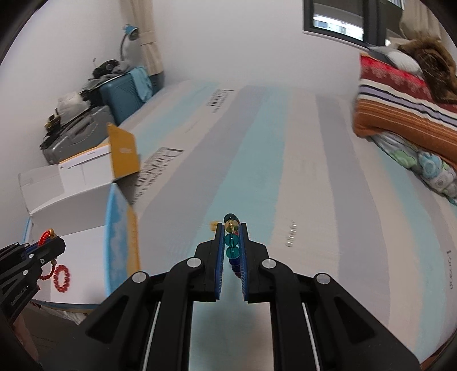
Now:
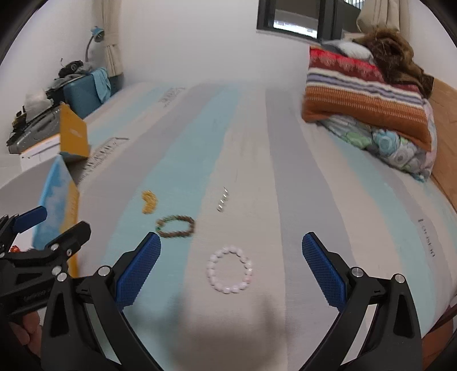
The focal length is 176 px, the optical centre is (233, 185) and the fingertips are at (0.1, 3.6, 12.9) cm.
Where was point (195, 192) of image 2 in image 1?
[265, 224]
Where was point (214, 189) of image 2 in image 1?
[281, 219]
